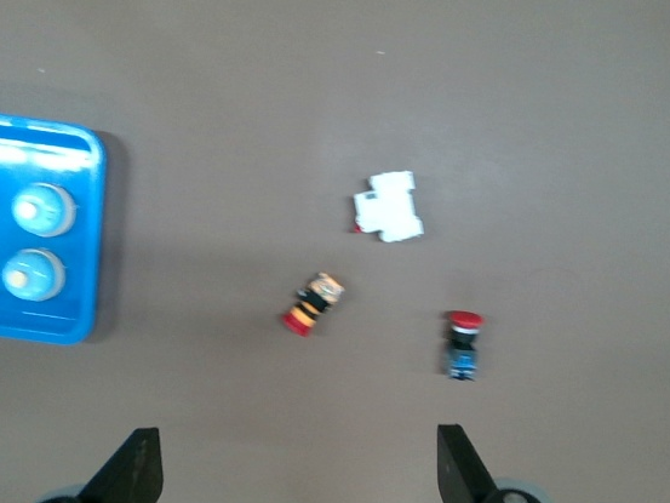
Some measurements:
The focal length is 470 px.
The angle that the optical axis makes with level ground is 84°.
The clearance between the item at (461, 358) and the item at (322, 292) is 0.132 meters.
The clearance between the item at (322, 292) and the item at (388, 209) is 0.063 meters.
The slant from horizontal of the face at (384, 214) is 1°.
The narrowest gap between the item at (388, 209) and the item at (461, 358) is 0.106 meters.
